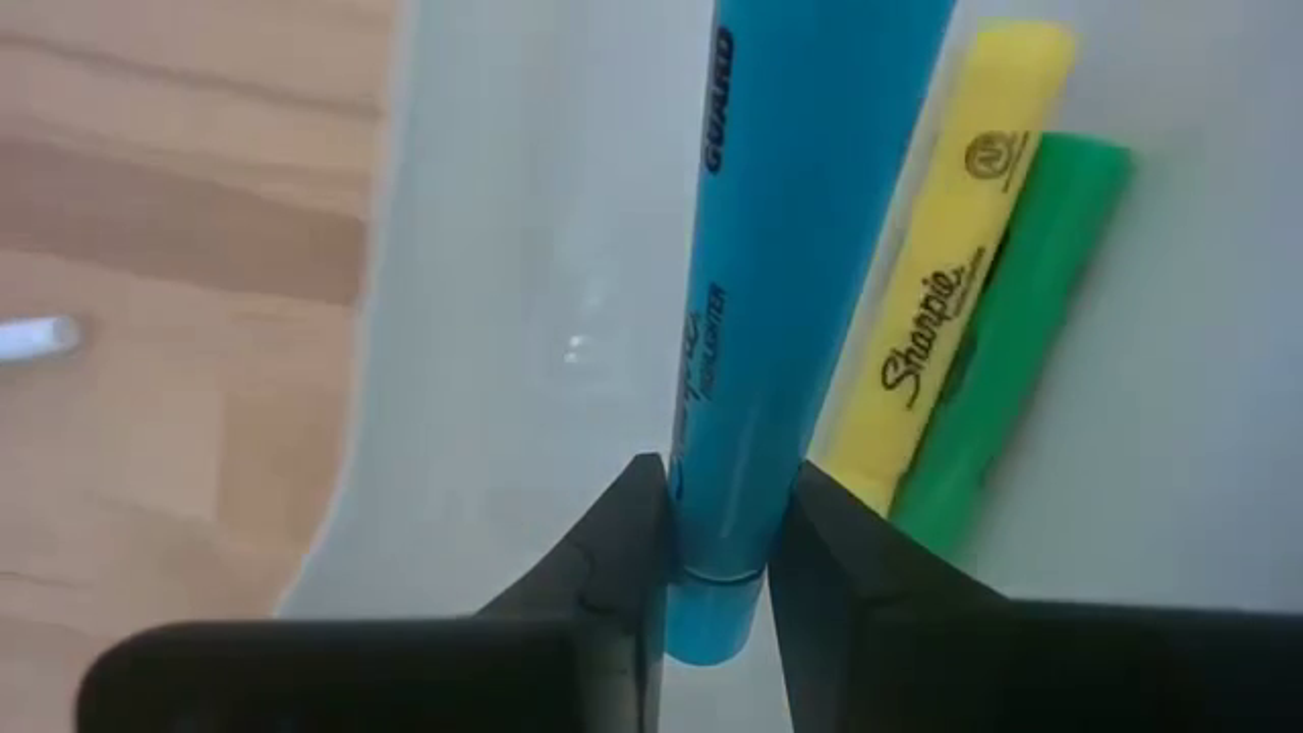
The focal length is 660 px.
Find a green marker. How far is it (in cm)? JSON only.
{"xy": [1080, 174], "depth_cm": 12.7}
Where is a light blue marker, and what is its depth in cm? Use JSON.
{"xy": [821, 62], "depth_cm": 4.7}
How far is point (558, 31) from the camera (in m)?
0.15
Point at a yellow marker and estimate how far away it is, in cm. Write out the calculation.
Location: (1014, 68)
Opposite edges: (905, 243), (986, 276)
Size in pixels = √((986 − 905)² + (276 − 243)²) = 87 px
Physical size ≈ 1.7 cm
Depth = focal length × physical size ÷ size in pixels = 660 × 1.7 ÷ 87 = 12.9 cm
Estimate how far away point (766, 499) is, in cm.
8.1
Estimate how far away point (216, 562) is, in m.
0.18
